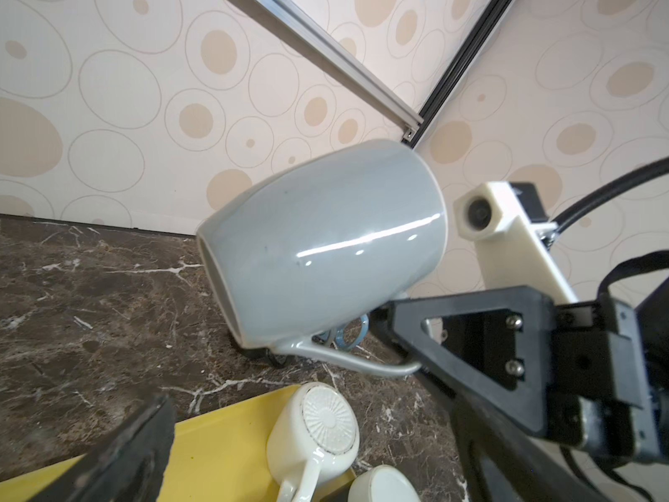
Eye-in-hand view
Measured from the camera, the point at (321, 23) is 50.3 cm away.
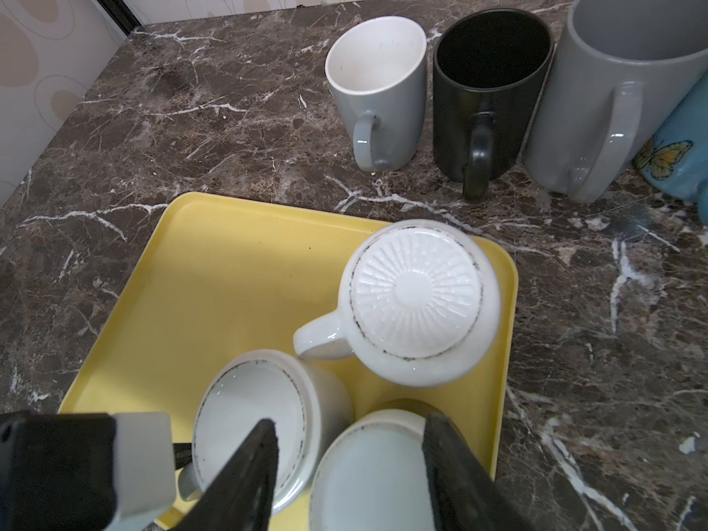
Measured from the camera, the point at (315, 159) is 34.5 cm away.
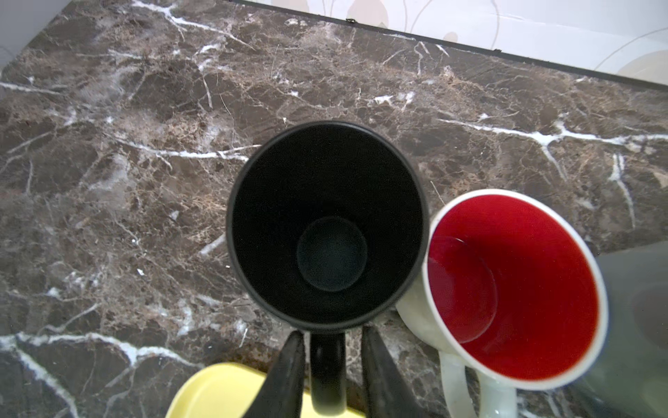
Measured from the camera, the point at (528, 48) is 28.8 cm away.
